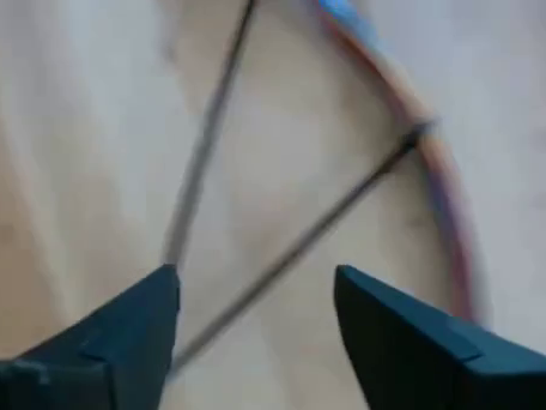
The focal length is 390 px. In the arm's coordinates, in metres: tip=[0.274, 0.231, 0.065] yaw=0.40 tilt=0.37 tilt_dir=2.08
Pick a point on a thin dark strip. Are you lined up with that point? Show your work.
Thin dark strip: at (311, 235)
Where the gripper would land: (252, 257)
Offset right in the image ≈ 0.029 m
Offset up in the image ≈ 0.009 m
Image right, in the arm's axes = (cos(yaw), sin(yaw)) = (cos(0.40), sin(0.40)) = (0.921, 0.389)
Image up, in the arm's axes = (-sin(yaw), cos(yaw)) = (-0.389, 0.921)
Move = offset right × image right + offset up × image up = 0.029 × (0.921, 0.389) + 0.009 × (-0.389, 0.921) = (0.023, 0.020) m
Goal = tip + move = (0.274, 0.231) + (0.023, 0.020) = (0.297, 0.251) m
Distance to move = √(0.023² + 0.020²) = 0.030 m
Lined up (within 0.02 m)? 0.030 ≥ 0.02, so no
